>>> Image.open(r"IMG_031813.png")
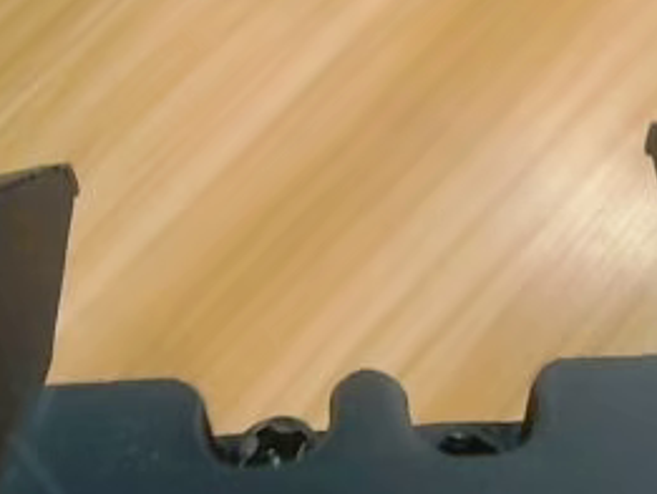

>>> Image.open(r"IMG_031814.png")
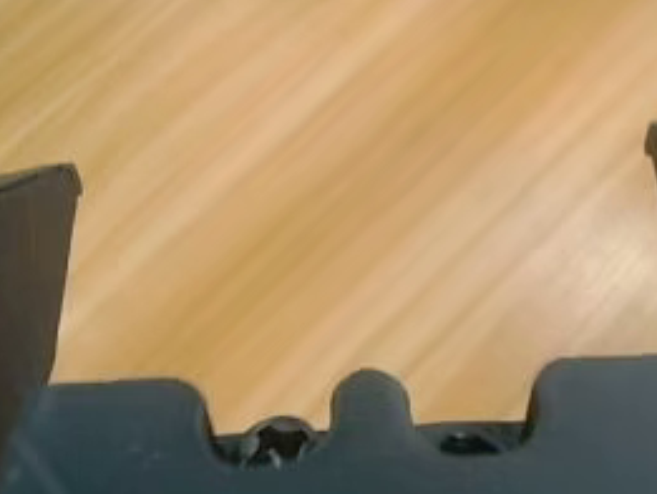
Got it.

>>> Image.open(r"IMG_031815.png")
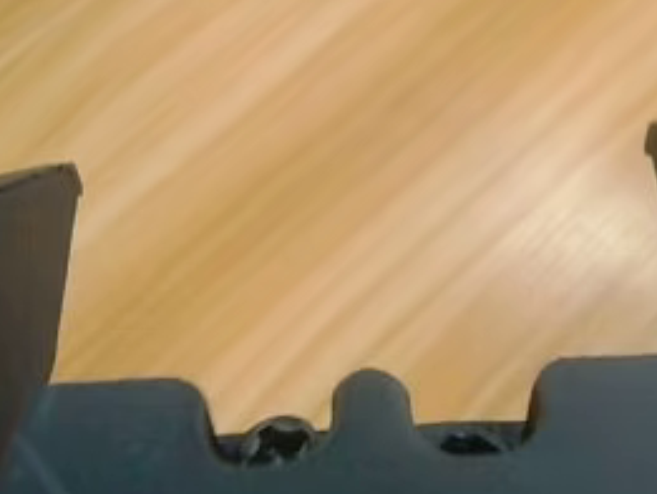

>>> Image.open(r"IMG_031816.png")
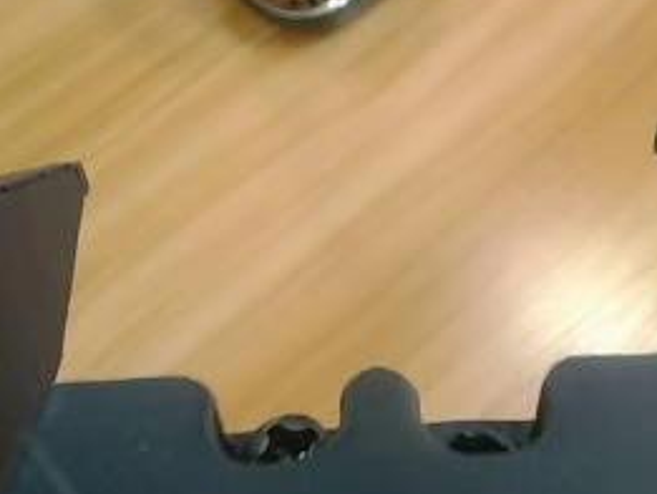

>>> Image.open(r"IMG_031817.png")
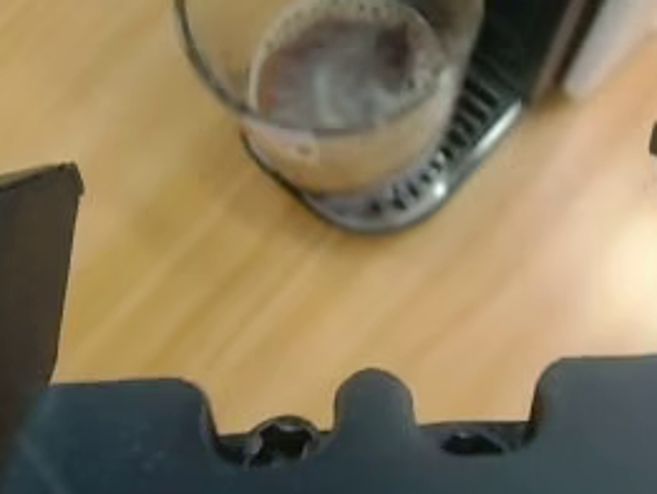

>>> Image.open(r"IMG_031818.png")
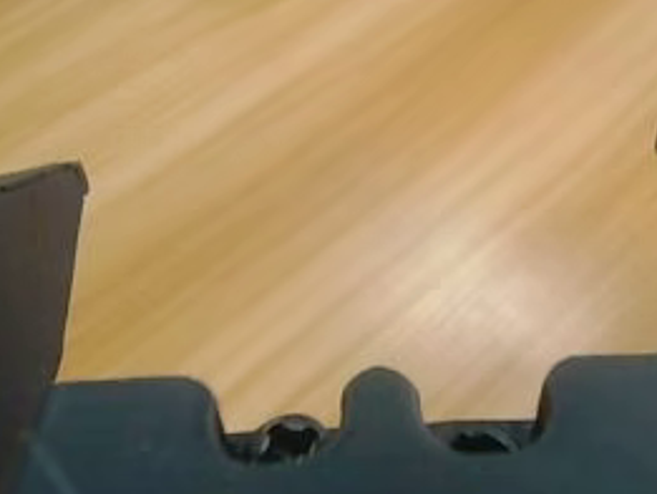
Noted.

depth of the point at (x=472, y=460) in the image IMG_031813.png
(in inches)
2.1 inches

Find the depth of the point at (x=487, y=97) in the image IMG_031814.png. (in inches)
13.5 inches

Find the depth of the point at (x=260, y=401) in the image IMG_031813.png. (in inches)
11.8 inches

